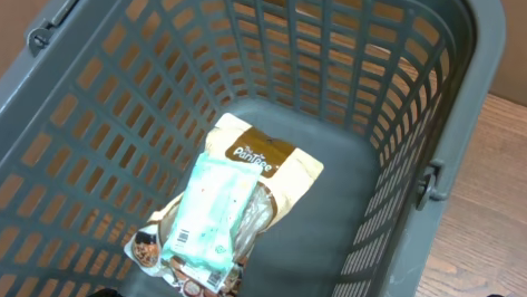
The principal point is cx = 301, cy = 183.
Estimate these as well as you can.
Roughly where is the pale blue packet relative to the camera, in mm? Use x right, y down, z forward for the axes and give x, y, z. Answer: -88, -5, 417
